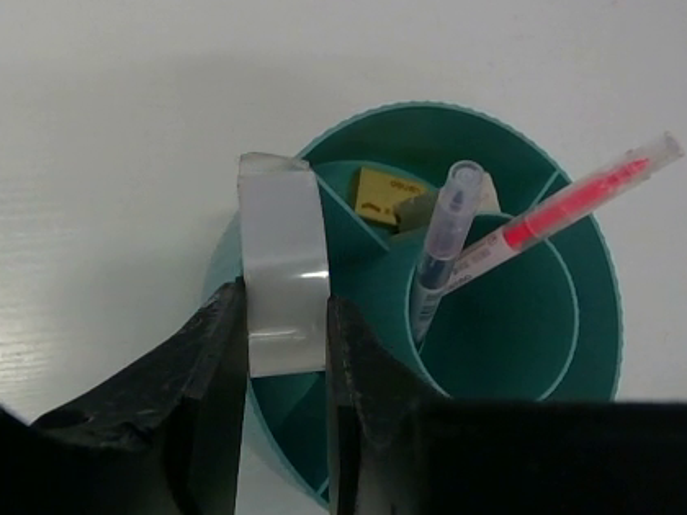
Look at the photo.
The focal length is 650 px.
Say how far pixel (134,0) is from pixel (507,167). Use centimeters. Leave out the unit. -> 18.2
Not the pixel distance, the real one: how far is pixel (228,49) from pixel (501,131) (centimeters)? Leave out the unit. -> 13.8
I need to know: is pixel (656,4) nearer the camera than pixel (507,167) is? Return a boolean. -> false
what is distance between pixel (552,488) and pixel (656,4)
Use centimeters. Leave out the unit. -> 46.5
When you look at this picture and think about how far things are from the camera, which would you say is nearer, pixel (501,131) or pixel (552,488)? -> pixel (552,488)
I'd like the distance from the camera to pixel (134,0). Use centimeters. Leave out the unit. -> 28.4
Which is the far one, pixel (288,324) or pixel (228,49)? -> pixel (228,49)
